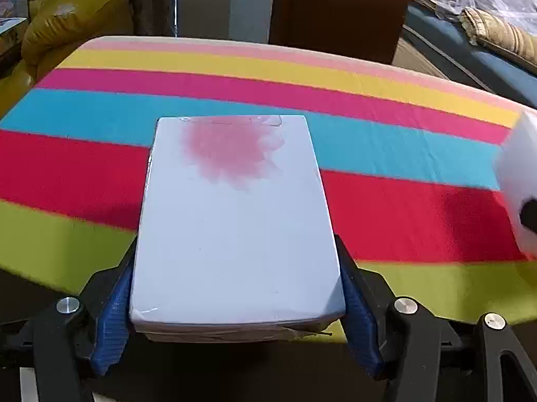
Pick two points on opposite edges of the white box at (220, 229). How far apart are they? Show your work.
Physical span ≈ 6.6 cm
Edge pixels: (138, 229), (332, 229)
Span in the image = 332 - 138 = 194 px
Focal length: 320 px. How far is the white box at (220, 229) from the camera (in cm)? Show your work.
Depth = focal length × physical span / span in the image = 320 × 6.6 / 194 = 10.9 cm
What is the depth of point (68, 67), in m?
0.300
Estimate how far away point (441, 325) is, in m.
0.063
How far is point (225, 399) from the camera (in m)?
0.104
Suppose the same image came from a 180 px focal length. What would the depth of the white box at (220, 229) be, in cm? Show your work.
Depth = focal length × physical span / span in the image = 180 × 6.6 / 194 = 6.1 cm
